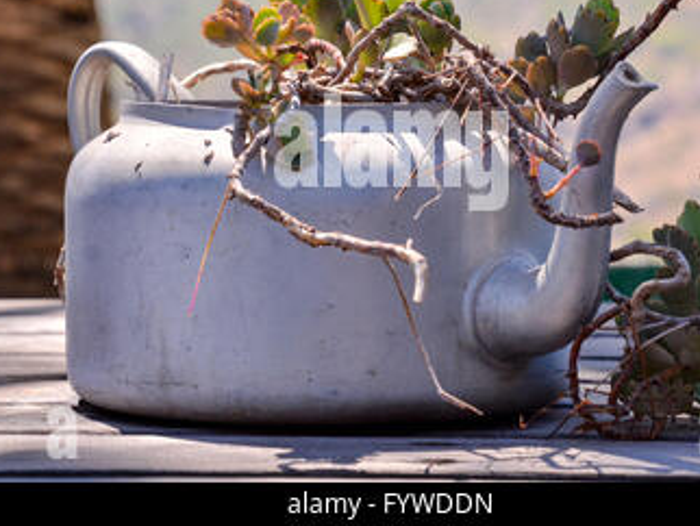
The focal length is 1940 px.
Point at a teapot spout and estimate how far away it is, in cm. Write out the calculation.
Position in the image: (572, 255)
Opposite edges: (507, 357), (638, 72)
Size in pixels = sqrt((638 - 507)**2 + (357 - 72)**2) = 314 px
Physical size ~ 13.6 cm
Depth = focal length * physical size / size in pixels = 1940 * 13.6 / 314 = 84.0 cm
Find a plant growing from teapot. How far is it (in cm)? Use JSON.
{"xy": [535, 92], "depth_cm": 92.8}
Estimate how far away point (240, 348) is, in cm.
86.1
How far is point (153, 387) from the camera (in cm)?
88.3
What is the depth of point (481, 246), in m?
0.873
